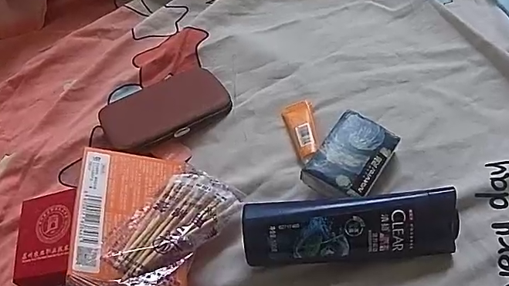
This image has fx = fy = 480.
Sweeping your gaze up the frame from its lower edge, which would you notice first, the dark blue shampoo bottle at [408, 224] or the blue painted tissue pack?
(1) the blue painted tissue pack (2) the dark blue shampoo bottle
2
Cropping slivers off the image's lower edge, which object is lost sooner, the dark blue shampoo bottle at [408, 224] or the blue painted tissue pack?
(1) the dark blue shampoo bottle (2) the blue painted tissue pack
1
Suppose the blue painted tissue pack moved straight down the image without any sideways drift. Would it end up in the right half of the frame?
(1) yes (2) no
1
